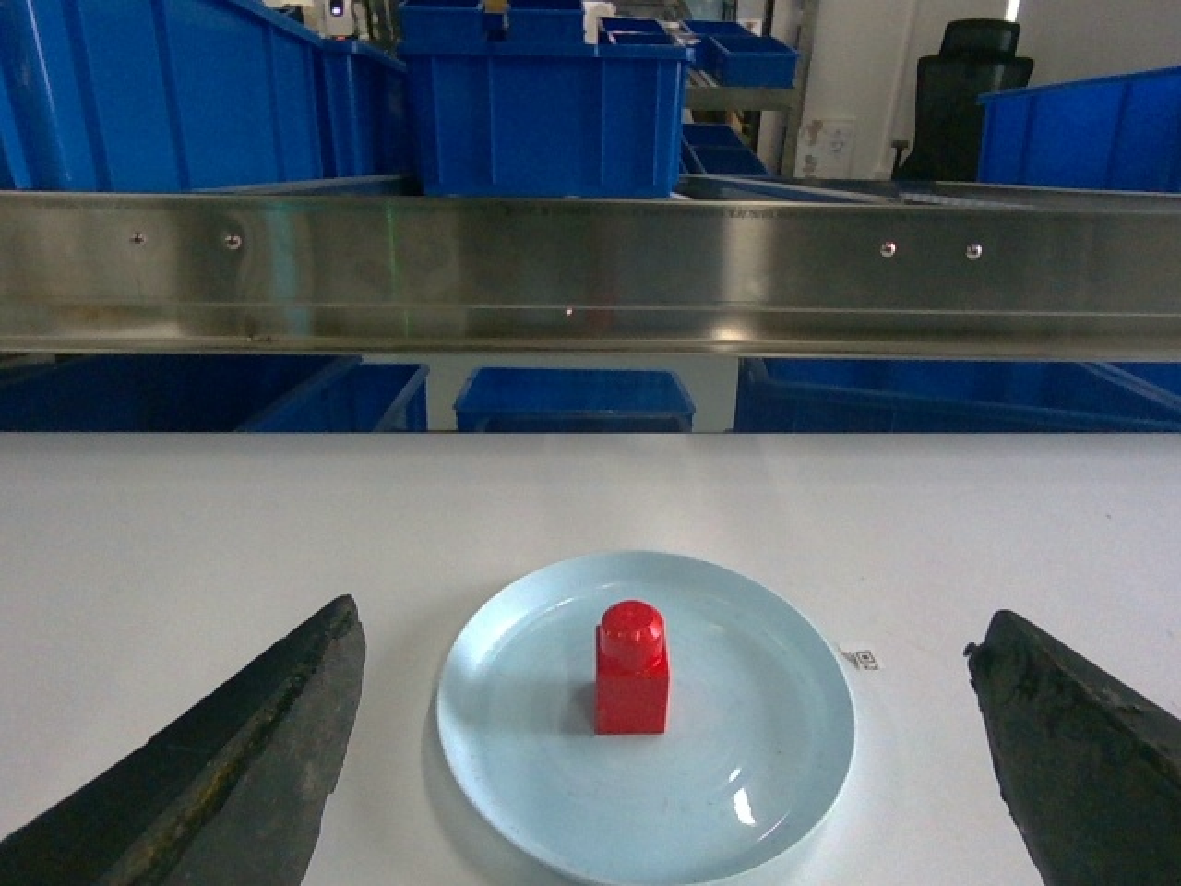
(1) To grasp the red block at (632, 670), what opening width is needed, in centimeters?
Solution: 3.0cm
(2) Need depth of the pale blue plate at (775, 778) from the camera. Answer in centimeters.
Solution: 30.6cm
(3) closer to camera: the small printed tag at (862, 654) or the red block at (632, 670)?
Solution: the red block
